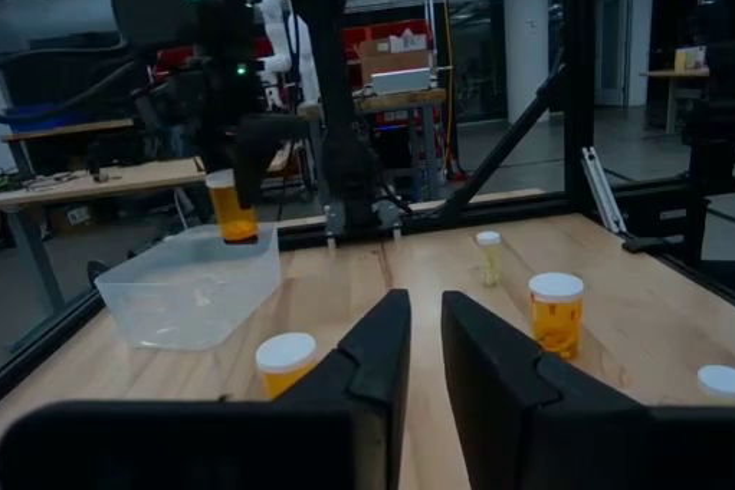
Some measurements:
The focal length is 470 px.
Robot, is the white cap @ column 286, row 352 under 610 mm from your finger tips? Yes.
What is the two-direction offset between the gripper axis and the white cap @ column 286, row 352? Left by 88 mm / down by 145 mm.
